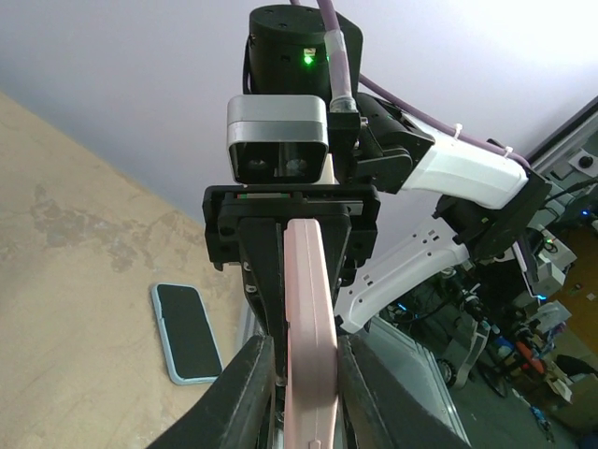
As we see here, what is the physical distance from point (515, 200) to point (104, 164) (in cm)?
65.0

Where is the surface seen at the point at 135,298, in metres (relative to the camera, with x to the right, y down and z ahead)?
(-0.222, 0.098, 0.489)

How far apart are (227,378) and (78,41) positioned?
0.758 meters

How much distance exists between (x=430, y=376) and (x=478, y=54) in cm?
75.9

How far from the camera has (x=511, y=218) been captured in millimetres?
425

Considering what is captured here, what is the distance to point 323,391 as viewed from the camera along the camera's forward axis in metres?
0.093

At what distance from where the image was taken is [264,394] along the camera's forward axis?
8.1 centimetres

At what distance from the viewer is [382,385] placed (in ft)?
0.212

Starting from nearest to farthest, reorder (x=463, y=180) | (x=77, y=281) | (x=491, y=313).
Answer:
(x=463, y=180)
(x=77, y=281)
(x=491, y=313)

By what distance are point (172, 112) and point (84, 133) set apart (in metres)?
0.177

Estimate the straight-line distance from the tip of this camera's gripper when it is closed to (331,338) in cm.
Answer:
0.8

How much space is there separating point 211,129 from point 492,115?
1.792 feet

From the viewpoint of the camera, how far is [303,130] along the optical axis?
0.148 meters

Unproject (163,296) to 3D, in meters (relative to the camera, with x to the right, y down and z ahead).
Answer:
(-0.192, 0.100, 0.510)

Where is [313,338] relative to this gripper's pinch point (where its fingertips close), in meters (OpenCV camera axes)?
(0.002, -0.004, 0.001)

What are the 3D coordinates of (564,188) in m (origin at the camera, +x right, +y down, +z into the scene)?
(0.537, -0.075, 0.733)

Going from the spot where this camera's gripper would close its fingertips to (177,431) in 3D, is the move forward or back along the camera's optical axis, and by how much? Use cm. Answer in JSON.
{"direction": "back", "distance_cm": 4.2}

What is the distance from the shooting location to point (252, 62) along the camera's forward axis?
224 mm

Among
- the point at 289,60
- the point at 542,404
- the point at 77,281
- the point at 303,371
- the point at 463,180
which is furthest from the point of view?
the point at 542,404

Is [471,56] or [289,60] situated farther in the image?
[471,56]

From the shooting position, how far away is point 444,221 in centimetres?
47.7

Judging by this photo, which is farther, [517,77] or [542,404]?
[542,404]

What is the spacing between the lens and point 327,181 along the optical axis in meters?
0.223

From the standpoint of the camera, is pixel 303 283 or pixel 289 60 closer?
pixel 303 283

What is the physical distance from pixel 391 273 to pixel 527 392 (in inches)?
171.78

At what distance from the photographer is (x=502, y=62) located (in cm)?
65.4

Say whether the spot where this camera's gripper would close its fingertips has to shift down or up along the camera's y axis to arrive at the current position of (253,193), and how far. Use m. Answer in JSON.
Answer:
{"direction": "up", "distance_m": 0.052}
